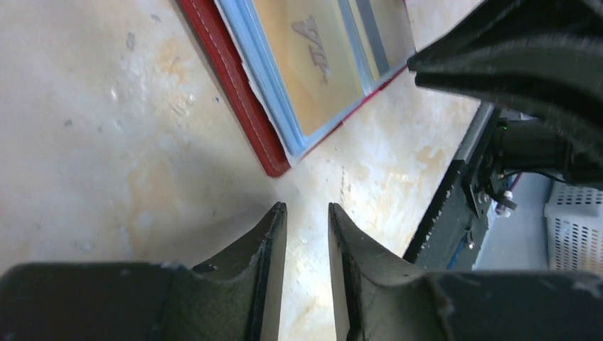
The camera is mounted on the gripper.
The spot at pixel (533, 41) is 9.0 cm above the table.
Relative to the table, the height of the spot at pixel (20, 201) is 0.0 cm.
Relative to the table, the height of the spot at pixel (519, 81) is 8.0 cm.
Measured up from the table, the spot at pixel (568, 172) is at 8.0 cm.
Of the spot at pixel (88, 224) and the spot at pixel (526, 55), the spot at pixel (526, 55) is higher.
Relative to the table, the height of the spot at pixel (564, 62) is 10.1 cm.
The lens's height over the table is 12.3 cm.
